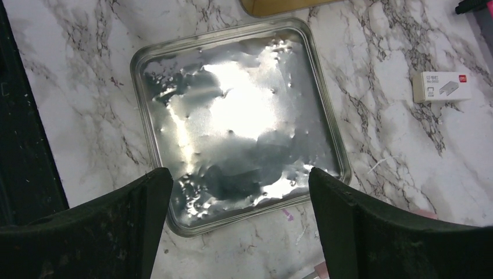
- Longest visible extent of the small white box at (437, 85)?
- 57mm
